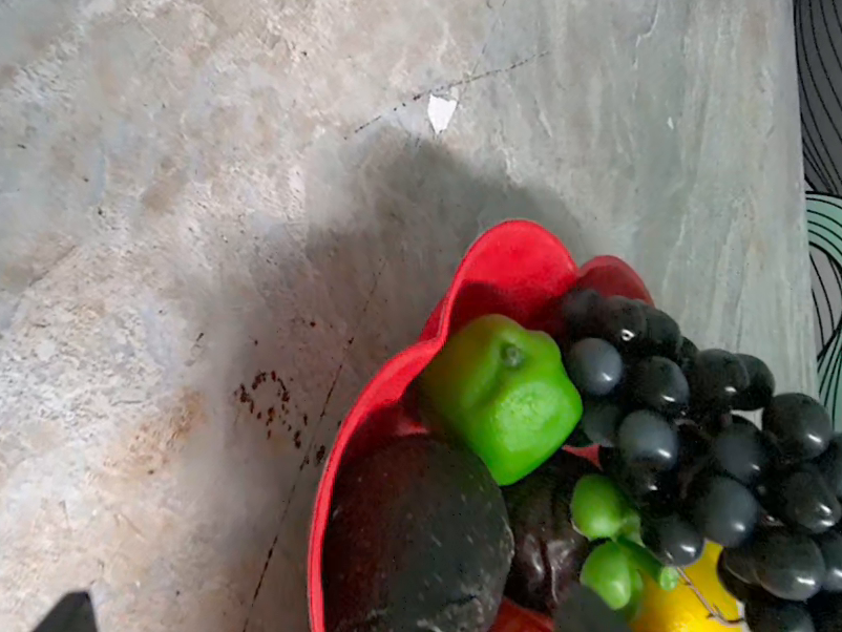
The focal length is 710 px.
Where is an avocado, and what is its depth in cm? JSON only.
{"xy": [413, 569], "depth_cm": 17.9}
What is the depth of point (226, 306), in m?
0.215
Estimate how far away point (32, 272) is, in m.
0.178
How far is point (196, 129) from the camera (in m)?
0.214
